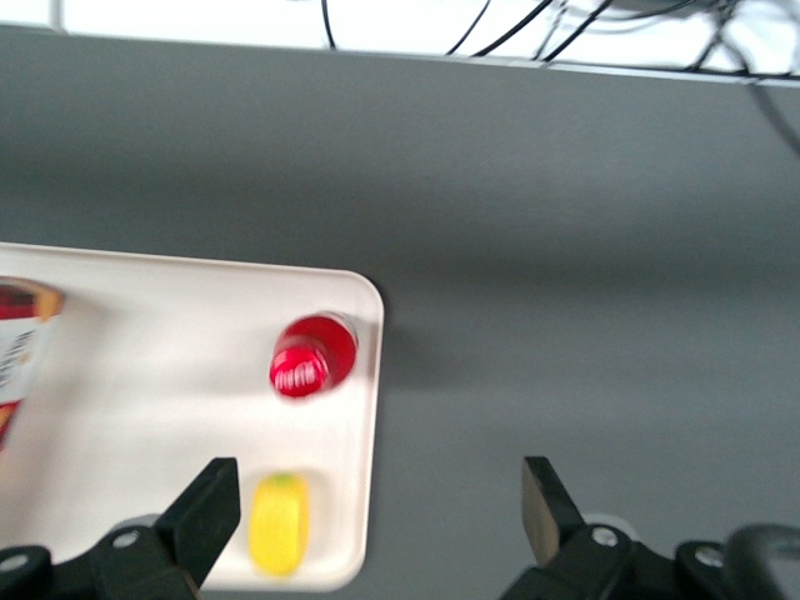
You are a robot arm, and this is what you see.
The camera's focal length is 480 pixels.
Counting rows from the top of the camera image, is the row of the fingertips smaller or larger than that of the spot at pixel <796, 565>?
Smaller
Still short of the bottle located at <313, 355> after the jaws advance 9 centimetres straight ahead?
Yes
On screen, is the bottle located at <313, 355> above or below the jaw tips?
Above
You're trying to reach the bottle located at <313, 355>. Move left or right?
Left
